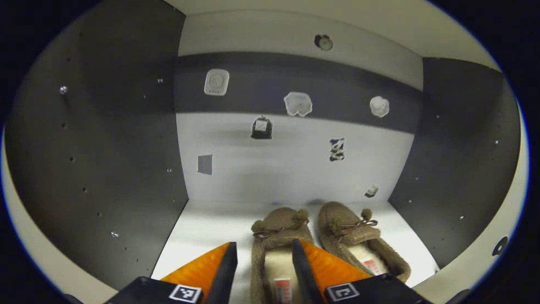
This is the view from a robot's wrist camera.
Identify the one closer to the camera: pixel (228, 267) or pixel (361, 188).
pixel (228, 267)

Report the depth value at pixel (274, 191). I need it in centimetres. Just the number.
35.2

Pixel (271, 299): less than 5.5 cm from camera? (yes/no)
No

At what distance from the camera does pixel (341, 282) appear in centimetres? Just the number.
6.8

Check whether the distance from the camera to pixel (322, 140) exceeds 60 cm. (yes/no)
No

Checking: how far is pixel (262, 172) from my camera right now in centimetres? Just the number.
33.0

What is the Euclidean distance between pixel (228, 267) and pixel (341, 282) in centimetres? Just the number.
7.5

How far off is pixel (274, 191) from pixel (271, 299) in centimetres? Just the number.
24.3

